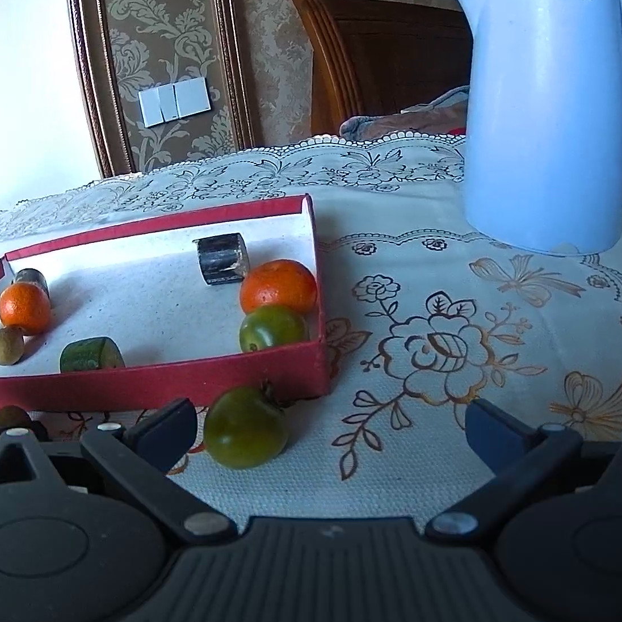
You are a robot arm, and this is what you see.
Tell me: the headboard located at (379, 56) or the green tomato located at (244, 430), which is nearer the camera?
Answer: green tomato
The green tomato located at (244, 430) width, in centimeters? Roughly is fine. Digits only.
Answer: 3
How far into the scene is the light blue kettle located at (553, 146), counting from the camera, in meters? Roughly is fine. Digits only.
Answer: 0.26
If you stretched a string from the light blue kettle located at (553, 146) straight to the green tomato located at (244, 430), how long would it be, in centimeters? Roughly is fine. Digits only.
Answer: 27
